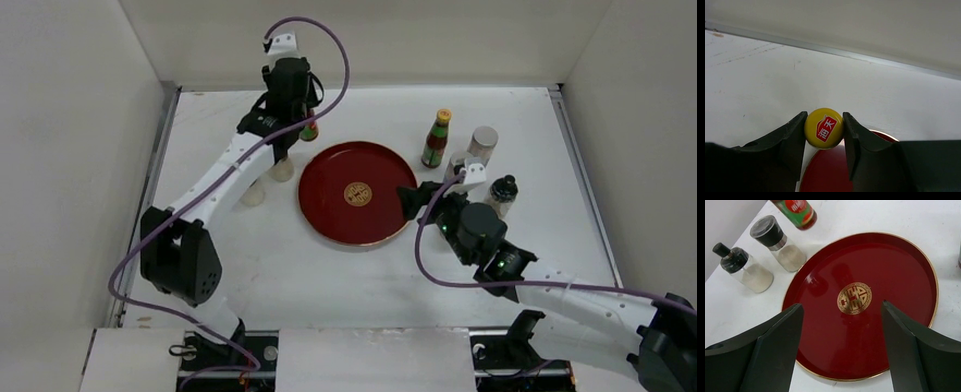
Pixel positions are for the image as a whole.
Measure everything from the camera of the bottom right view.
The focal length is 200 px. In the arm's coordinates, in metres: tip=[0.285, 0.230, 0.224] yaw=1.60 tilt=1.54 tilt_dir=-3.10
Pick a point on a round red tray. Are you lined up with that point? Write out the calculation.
Round red tray: at (899, 269)
Going straight down, the gripper lands at: (895, 372)
Error right in the picture: about 0.036 m
Error up in the picture: about 0.181 m
Picture right, in the arm's axes = (cos(yaw), sin(yaw)) = (cos(1.60), sin(1.60)) = (-0.029, 1.000)
Picture up, in the arm's axes = (-sin(yaw), cos(yaw)) = (-1.000, -0.029)
Move = error right * picture right + error up * picture up = 0.036 * (-0.029, 1.000) + 0.181 * (-1.000, -0.029) = (-0.182, 0.031) m
Target = tip + move = (0.285, 0.230) + (-0.182, 0.031) = (0.103, 0.261) m
Distance to move = sqrt((-0.182)^2 + 0.031^2) = 0.185 m
Lined up (within 0.02 m)? 0.185 >= 0.02, so no
